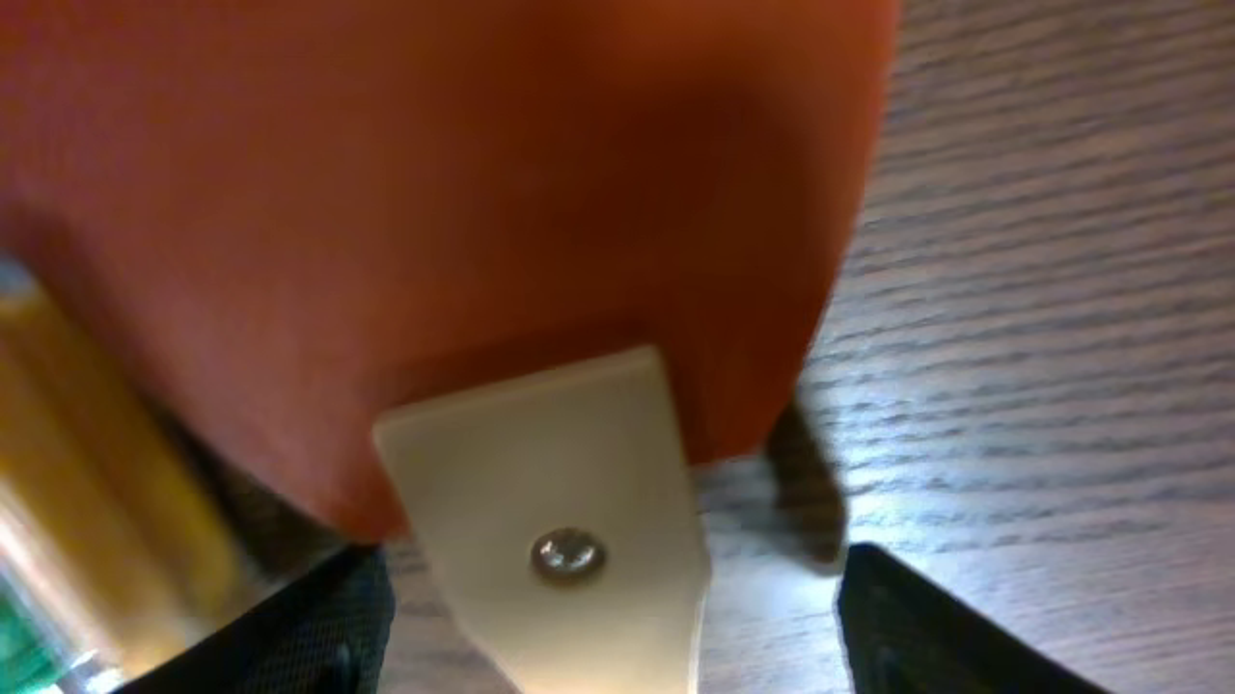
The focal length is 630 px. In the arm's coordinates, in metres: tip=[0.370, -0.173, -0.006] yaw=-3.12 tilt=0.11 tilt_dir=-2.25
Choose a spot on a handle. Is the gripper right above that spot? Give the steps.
Handle: at (562, 521)
Where the gripper would land: (610, 574)
Gap right in the picture ~ -0.007 m
Gap up in the picture ~ 0.021 m
Picture right, in the arm's axes = (cos(yaw), sin(yaw)) = (cos(-3.12), sin(-3.12)) = (-1.000, -0.022)
Picture up, in the arm's axes = (-sin(yaw), cos(yaw)) = (0.022, -1.000)
Move = gap right * picture right + gap up * picture up = -0.007 * (-1.000, -0.022) + 0.021 * (0.022, -1.000) = (0.007, -0.021) m
Target = tip + move = (0.370, -0.173) + (0.007, -0.021) = (0.377, -0.194) m
Length of the move = sqrt(0.007**2 + (-0.021)**2) = 0.022 m
Lined up (within 0.02 m)? 0.022 >= 0.02, so no
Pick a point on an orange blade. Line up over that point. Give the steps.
Orange blade: at (446, 214)
Where the gripper would land: (610, 574)
Gap right in the picture ~ -0.018 m
Gap up in the picture ~ 0.055 m
Picture right, in the arm's axes = (cos(yaw), sin(yaw)) = (cos(-3.12), sin(-3.12)) = (-1.000, -0.022)
Picture up, in the arm's axes = (-sin(yaw), cos(yaw)) = (0.022, -1.000)
Move = gap right * picture right + gap up * picture up = -0.018 * (-1.000, -0.022) + 0.055 * (0.022, -1.000) = (0.019, -0.055) m
Target = tip + move = (0.370, -0.173) + (0.019, -0.055) = (0.389, -0.228) m
Length of the move = sqrt(0.019**2 + (-0.055)**2) = 0.058 m
Lined up to begin with (within 0.02 m)? 0.058 >= 0.02, so no
